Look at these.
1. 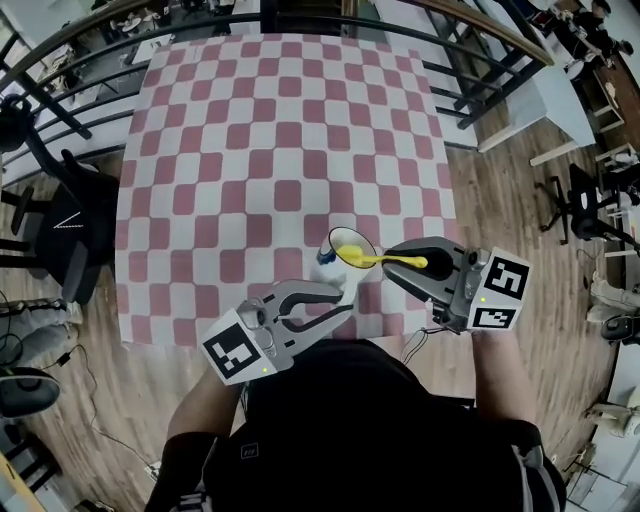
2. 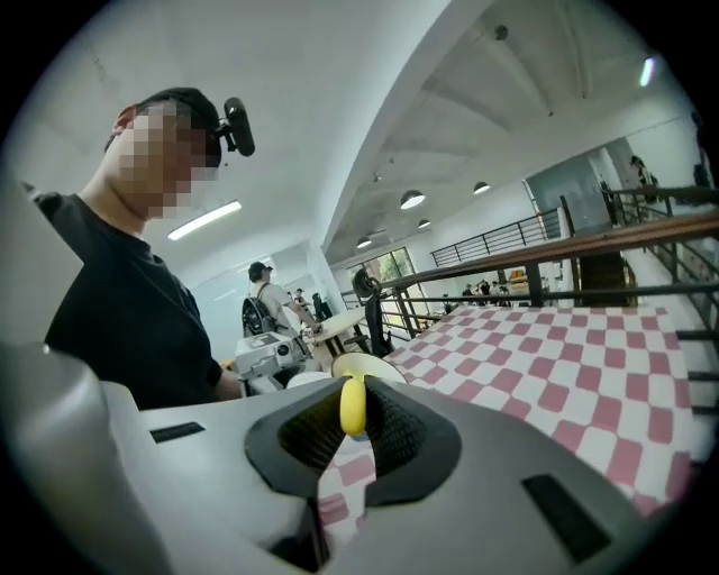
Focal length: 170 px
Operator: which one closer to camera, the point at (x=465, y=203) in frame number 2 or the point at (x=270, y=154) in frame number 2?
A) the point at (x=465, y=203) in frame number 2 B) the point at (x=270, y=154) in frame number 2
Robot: B)
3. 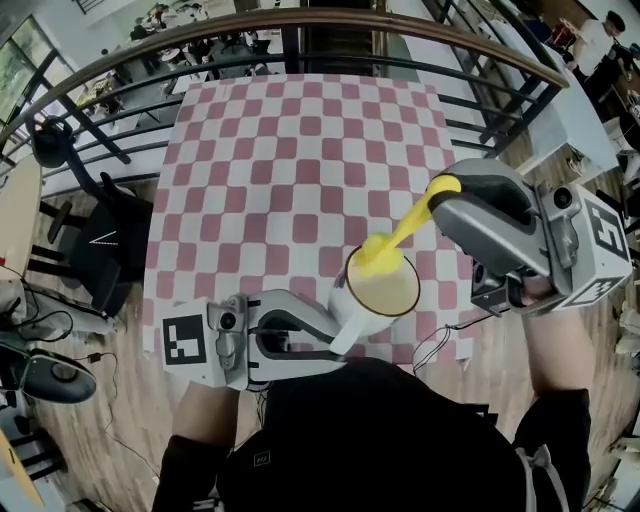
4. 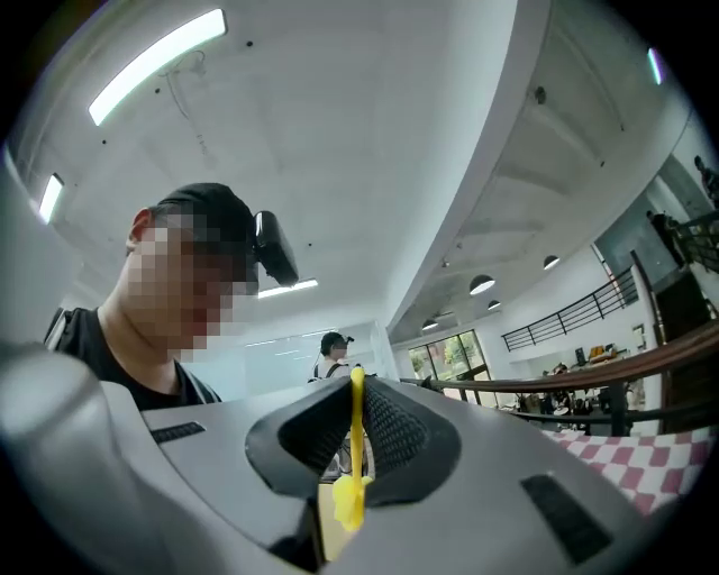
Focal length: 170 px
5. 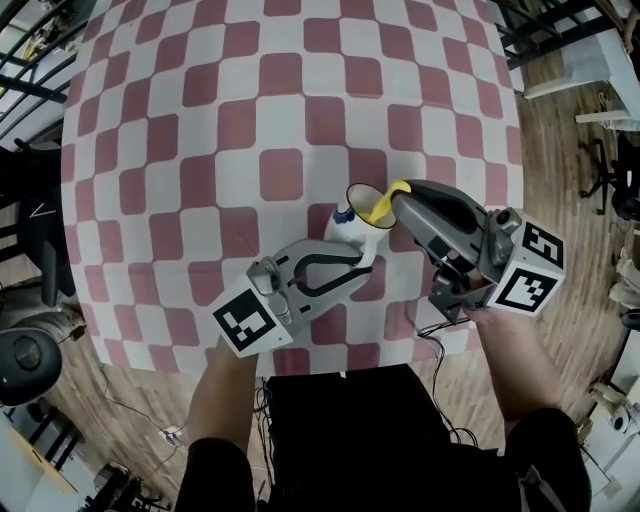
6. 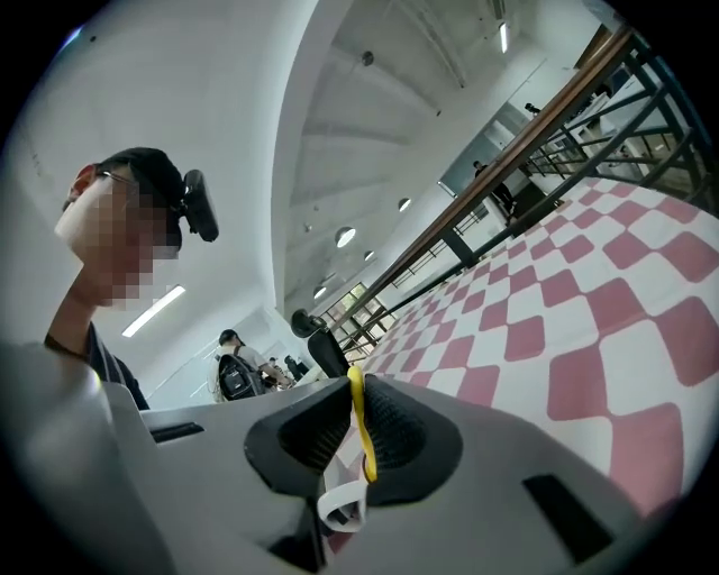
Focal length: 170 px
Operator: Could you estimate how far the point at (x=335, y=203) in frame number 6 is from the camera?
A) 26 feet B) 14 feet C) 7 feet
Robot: B)
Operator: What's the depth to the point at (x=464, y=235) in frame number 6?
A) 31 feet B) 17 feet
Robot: B)
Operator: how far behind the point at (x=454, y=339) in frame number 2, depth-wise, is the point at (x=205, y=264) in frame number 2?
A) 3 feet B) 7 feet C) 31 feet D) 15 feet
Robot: B)
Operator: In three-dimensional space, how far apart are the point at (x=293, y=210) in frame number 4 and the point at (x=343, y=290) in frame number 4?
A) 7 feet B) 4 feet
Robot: A)
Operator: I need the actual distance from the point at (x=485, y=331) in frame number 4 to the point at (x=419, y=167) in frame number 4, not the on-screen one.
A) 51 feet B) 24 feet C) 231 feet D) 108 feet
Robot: B)
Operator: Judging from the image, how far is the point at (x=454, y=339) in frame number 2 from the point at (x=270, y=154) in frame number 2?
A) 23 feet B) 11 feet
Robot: B)
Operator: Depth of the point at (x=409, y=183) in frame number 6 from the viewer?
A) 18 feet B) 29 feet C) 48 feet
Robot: A)
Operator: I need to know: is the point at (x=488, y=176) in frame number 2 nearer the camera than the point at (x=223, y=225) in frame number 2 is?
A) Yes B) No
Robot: B)
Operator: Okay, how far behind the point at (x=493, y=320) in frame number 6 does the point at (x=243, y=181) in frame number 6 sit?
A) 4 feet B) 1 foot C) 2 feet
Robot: A)
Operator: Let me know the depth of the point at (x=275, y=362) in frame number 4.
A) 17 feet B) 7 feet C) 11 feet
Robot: C)
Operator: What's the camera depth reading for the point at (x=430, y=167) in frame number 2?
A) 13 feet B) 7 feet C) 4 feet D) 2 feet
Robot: A)
